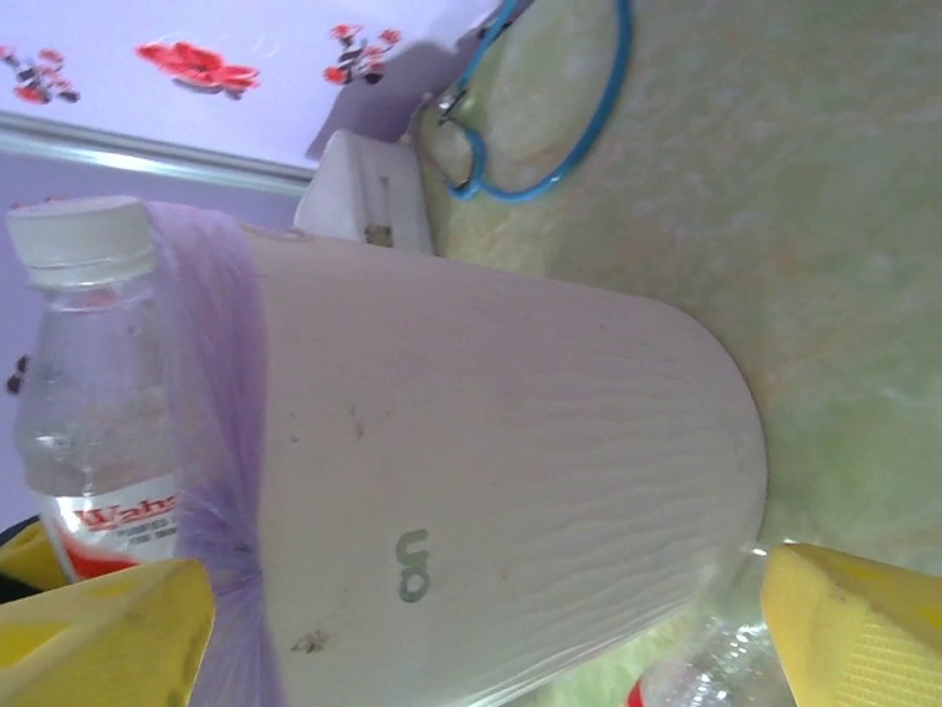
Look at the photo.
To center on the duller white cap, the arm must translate left.
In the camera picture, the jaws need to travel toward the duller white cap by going up.
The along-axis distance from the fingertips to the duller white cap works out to 2.7 inches.
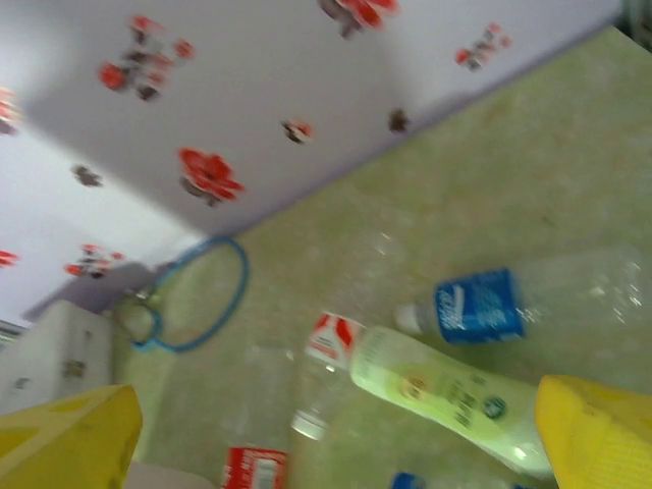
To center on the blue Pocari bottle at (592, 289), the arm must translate right.
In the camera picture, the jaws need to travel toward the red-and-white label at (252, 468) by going down.
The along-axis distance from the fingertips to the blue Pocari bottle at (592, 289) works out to 9.4 inches.
